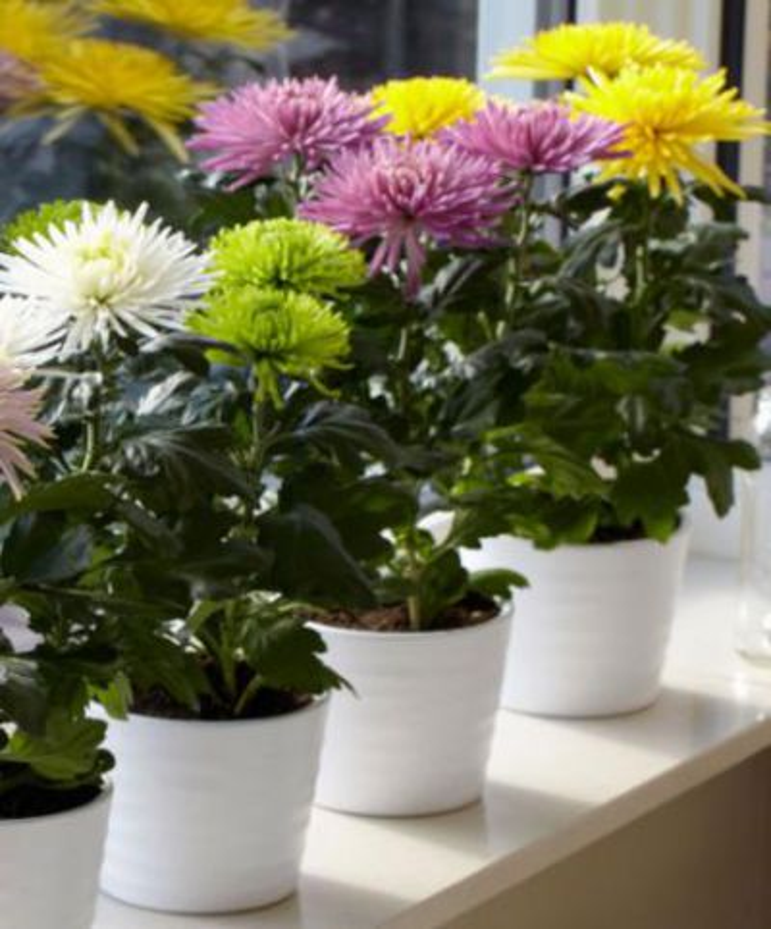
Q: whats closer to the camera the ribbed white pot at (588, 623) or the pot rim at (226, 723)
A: the pot rim
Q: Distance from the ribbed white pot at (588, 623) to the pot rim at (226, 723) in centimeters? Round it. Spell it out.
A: forty-six centimetres
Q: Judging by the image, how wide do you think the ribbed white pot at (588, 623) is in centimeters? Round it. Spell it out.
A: fifteen centimetres
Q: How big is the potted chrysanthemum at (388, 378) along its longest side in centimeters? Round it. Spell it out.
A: forty-two centimetres
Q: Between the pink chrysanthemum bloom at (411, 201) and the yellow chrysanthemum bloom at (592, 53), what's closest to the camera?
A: the pink chrysanthemum bloom
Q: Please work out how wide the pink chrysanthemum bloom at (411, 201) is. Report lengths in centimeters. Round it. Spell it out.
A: eleven centimetres
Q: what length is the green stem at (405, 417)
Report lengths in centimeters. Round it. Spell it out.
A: eighteen centimetres
